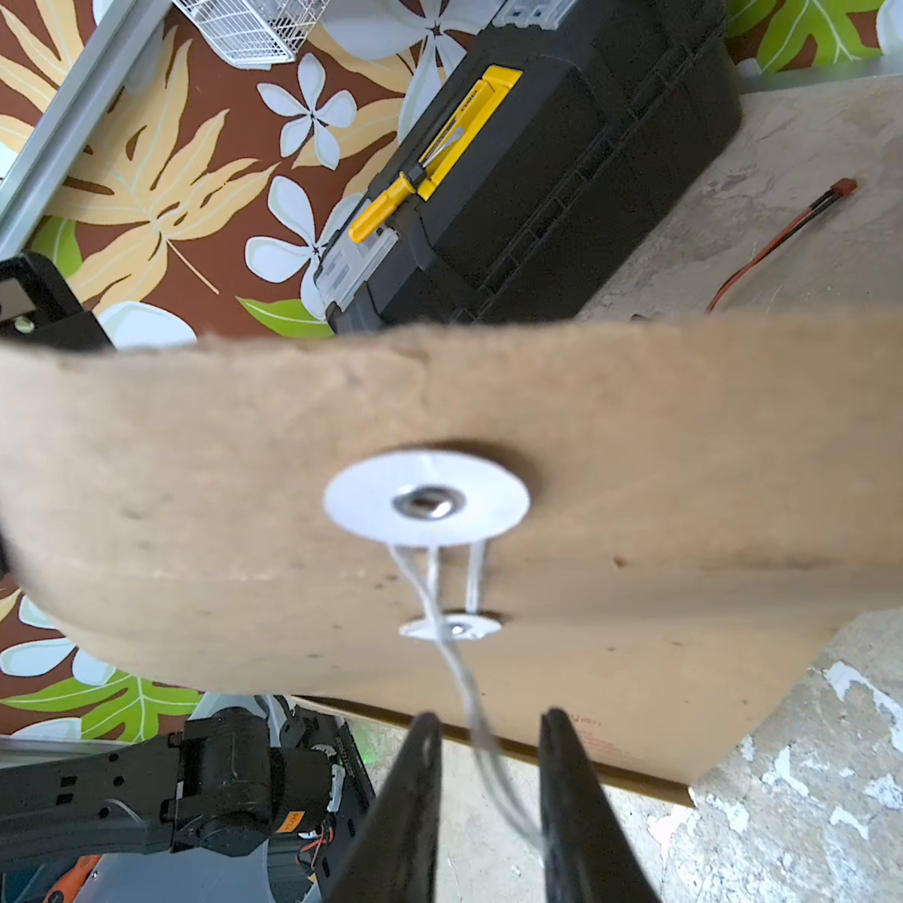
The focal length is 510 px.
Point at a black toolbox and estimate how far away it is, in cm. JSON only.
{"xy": [547, 157], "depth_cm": 41.4}
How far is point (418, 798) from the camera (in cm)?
7.1
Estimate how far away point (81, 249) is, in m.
0.479
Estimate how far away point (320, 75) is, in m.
0.536
